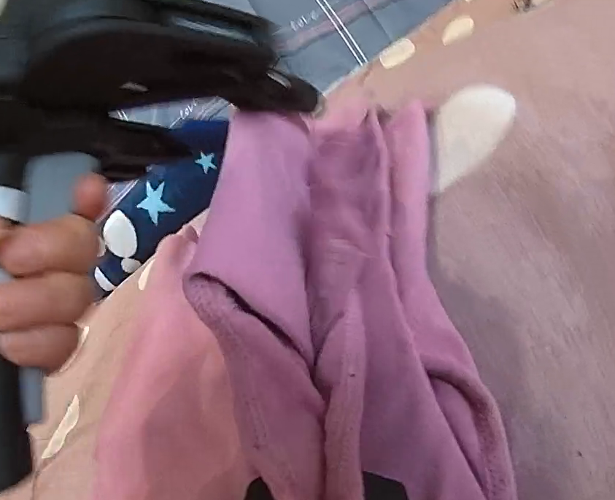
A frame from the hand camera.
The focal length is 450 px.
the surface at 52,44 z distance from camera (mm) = 99
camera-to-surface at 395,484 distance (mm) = 90
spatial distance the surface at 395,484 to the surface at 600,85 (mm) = 157
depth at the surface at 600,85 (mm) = 137
